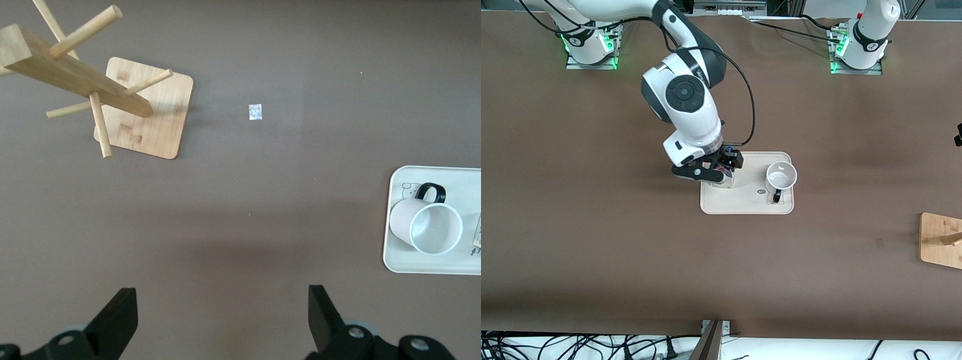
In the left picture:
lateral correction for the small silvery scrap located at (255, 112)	right
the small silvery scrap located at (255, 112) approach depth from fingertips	40.9 centimetres
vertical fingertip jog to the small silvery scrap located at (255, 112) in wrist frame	16.3 centimetres up
